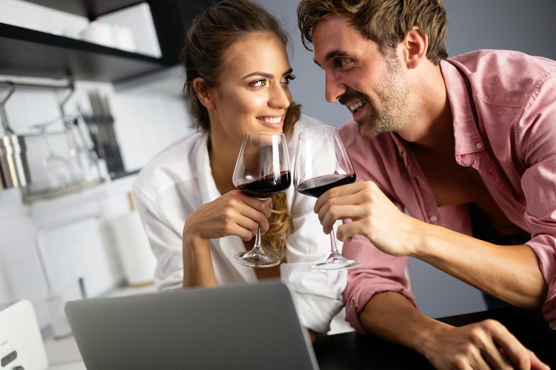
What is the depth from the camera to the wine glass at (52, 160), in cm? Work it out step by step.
Edge pixels: (46, 124), (55, 189)
Actual span parallel to the image plane ≈ 27.7 cm
Span in pixels = √((55 − 46)² + (189 − 124)²) = 66 px
Focal length ≈ 490 px
Depth = focal length × actual span / span in pixels = 490 × 27.7 / 66 = 205.7 cm
